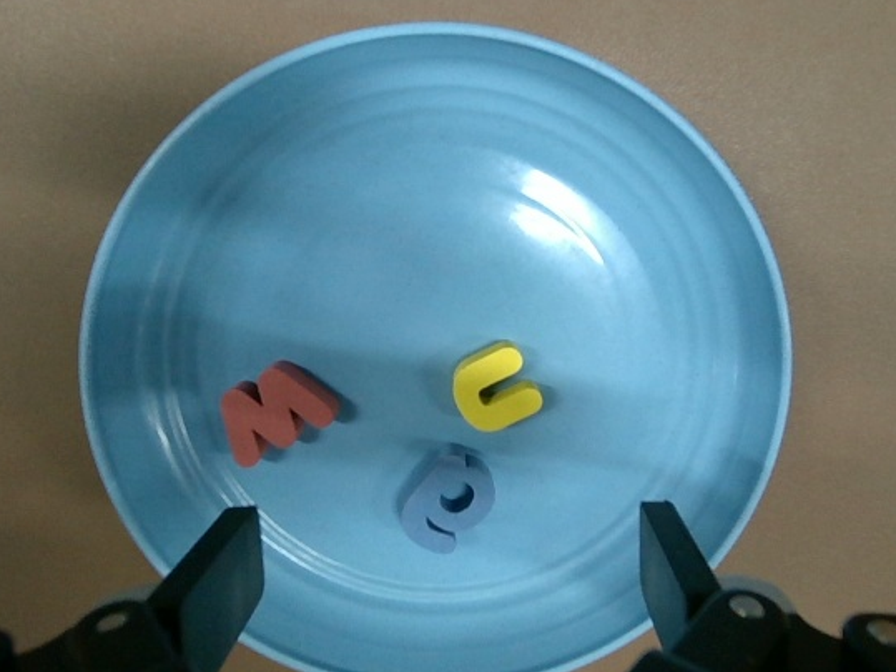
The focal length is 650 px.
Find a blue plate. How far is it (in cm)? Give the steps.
Location: (657, 225)
Endpoints: (80, 348), (790, 348)
Apparent span = 790 - 80 = 710 px
Real span ~ 19.2 cm
Distance = focal length * real span / apparent span = 650 * 19.2 / 710 = 17.6 cm
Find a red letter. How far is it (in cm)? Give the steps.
Location: (278, 411)
Endpoints: (228, 433), (323, 384)
Apparent span = sqrt((323 - 228)**2 + (433 - 384)**2) = 107 px
Real span ~ 3.2 cm
Distance = focal length * real span / apparent span = 650 * 3.2 / 107 = 19.4 cm
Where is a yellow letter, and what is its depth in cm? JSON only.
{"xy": [471, 393], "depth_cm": 19.3}
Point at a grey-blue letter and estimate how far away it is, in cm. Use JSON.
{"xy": [444, 496], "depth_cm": 20.4}
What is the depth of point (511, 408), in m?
0.194
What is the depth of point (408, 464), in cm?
20.4
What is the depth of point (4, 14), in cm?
17.8
